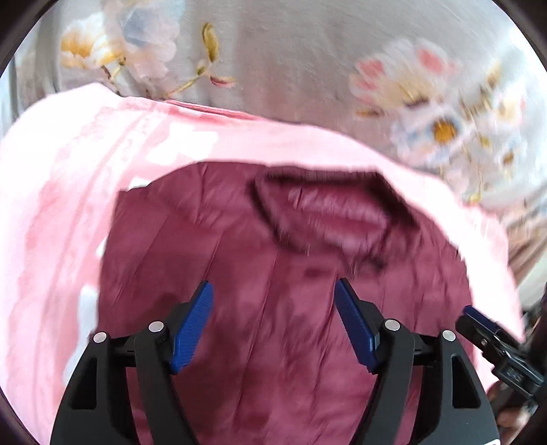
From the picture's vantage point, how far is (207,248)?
0.196 meters

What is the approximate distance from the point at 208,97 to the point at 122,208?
0.256 m

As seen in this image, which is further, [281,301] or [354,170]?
[354,170]

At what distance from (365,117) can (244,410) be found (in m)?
0.443

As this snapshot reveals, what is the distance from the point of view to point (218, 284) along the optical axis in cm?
17.9

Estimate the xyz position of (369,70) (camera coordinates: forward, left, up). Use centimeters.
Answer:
(22.4, -14.0, 23.6)

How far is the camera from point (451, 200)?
1.416ft

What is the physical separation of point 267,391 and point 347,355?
0.082m

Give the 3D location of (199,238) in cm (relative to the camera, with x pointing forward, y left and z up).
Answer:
(19.9, 7.3, -0.8)

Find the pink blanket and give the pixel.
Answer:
[68,205]

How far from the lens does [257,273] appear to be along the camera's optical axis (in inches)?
7.72

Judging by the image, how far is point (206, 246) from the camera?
19.6 cm

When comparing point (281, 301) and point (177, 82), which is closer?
point (281, 301)

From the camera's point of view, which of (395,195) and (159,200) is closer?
(159,200)

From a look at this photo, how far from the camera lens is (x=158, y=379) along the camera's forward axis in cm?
4.6

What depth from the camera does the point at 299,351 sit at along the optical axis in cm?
15.9

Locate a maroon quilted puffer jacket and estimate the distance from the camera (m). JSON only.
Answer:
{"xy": [274, 267], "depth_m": 0.205}

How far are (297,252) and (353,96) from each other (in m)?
0.271

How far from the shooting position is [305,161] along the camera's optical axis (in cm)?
31.9
